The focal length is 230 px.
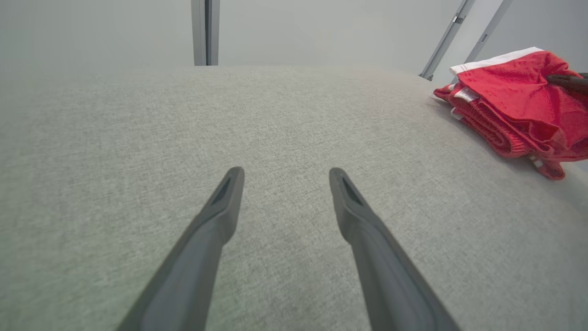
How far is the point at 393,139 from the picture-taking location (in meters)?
0.227

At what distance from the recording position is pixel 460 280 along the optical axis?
13.3 centimetres

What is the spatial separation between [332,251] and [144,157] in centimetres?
13.3

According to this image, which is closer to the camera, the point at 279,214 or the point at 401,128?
the point at 279,214

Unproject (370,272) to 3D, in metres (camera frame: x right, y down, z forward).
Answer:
(0.022, 0.033, 0.063)

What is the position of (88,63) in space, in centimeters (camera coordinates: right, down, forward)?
(-42.8, -19.6, 45.1)

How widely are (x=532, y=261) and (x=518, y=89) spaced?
227 mm

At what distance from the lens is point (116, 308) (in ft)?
0.288

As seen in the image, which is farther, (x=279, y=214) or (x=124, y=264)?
(x=279, y=214)

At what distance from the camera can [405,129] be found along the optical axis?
250 mm

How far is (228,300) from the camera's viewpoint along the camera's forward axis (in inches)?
3.91

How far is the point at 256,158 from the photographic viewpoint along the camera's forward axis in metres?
0.167

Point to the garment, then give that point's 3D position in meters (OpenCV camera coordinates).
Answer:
(519, 97), at (0.278, -0.075, 0.266)

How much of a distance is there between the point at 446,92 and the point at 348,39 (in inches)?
20.97

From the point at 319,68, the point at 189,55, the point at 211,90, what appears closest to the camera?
the point at 211,90

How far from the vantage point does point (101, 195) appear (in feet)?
0.397

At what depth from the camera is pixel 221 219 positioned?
79 millimetres

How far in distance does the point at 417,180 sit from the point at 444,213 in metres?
0.031
